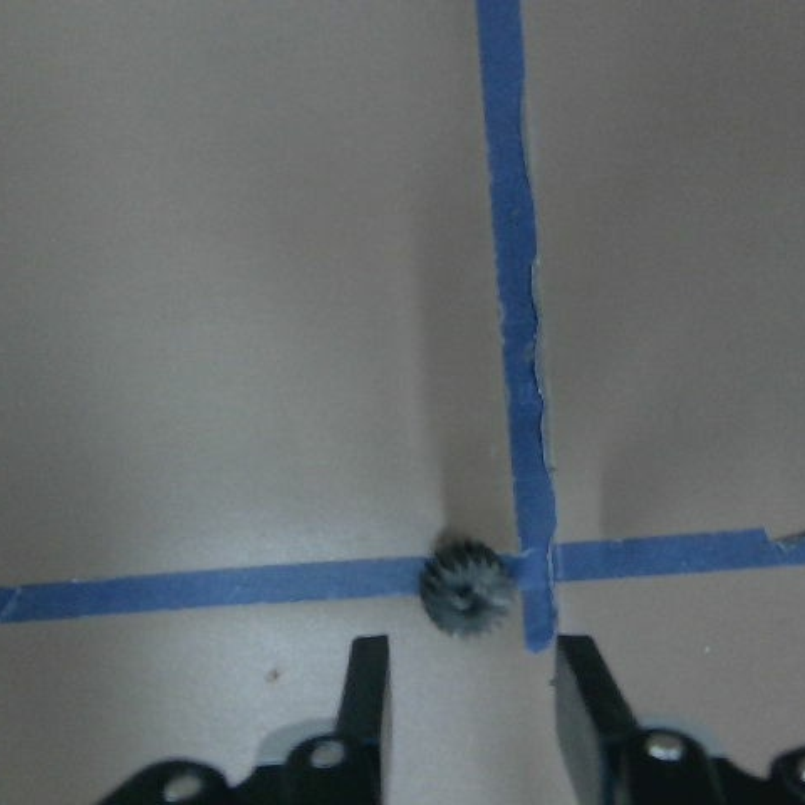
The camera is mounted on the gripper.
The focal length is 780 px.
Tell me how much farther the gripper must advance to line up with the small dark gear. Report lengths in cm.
3.3

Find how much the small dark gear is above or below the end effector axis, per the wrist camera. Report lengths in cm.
up 1.1

